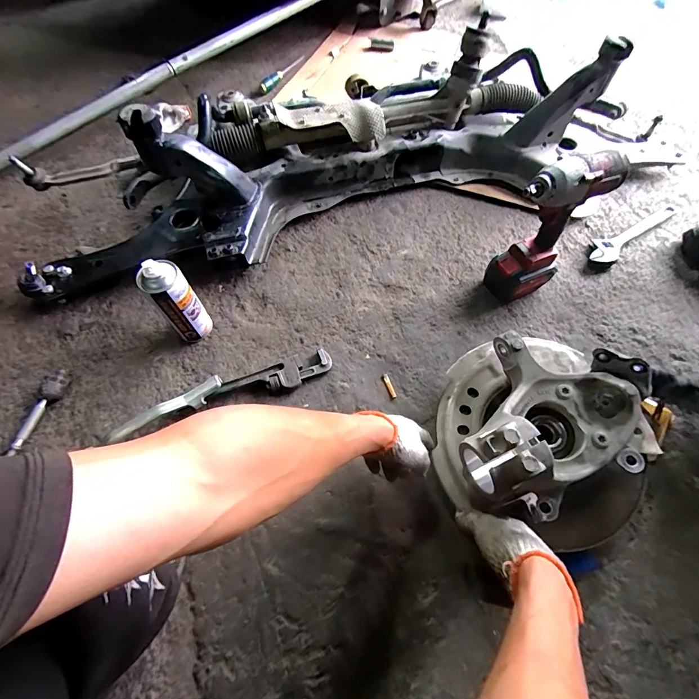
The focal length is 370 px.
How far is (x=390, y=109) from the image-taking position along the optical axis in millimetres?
787

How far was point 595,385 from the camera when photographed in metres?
0.535

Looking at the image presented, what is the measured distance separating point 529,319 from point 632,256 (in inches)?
11.36

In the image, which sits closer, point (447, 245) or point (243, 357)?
point (243, 357)

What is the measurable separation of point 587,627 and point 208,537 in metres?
0.556

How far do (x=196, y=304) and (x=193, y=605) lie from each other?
0.447 meters

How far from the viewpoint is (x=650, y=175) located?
2.913 feet

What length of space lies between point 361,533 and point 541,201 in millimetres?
549

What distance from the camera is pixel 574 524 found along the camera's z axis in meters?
0.509

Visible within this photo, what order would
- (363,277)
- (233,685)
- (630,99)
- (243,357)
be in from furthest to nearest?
(630,99) → (363,277) → (243,357) → (233,685)

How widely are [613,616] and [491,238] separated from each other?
687 millimetres

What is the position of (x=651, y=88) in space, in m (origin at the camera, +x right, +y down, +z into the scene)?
(0.852, -0.738, 1.040)

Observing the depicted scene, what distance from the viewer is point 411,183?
0.888m

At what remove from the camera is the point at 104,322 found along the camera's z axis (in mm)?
726

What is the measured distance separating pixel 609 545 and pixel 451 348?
14.81 inches

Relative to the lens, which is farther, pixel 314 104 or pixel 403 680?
pixel 314 104

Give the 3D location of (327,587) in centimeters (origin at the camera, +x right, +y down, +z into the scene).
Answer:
(-3.1, 33.7, 52.0)

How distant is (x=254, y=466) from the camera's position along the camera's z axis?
0.808 feet

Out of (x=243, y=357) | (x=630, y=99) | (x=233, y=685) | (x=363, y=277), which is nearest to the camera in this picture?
(x=233, y=685)

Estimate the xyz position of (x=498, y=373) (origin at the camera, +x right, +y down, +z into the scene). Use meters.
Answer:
(0.236, 0.038, 0.582)

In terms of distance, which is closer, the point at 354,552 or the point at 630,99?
the point at 354,552

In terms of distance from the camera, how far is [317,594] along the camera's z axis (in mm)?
517

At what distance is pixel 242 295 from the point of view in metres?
0.744
